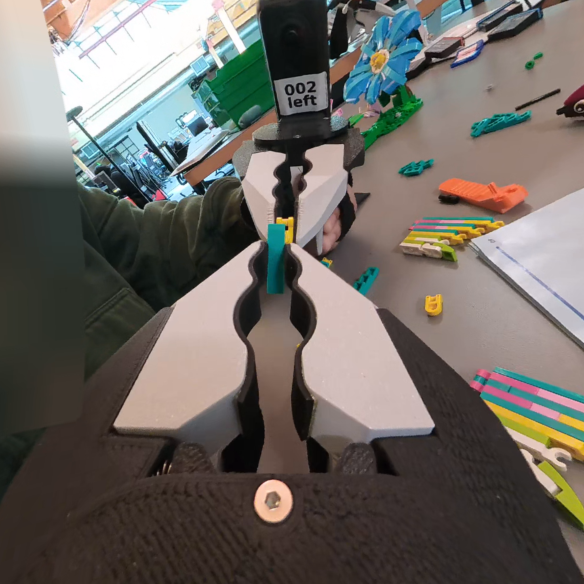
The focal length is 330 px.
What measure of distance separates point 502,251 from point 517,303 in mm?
36

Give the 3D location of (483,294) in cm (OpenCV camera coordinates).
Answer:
(10.1, 0.1, 18.1)

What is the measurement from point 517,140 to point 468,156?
3.5 centimetres

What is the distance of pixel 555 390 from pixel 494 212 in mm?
135

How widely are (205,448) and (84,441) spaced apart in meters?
0.023

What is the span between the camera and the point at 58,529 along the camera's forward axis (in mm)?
50

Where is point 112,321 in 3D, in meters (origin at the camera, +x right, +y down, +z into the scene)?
(-0.178, 0.028, 0.314)

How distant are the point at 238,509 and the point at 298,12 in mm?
256

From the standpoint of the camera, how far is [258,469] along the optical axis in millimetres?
176

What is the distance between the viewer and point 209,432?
0.068 m

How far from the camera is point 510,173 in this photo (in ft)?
0.788

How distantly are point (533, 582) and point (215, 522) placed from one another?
43 mm

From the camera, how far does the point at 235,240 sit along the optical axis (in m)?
0.342

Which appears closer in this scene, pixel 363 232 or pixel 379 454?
pixel 379 454

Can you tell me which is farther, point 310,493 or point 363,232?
point 363,232

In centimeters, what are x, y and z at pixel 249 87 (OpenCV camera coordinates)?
(-10.3, -48.2, 74.0)

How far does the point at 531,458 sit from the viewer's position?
116mm

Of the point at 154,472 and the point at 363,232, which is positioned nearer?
the point at 154,472

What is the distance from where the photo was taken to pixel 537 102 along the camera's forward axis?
0.954 ft

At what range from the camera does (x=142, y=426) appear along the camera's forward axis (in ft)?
0.213

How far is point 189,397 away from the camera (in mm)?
70
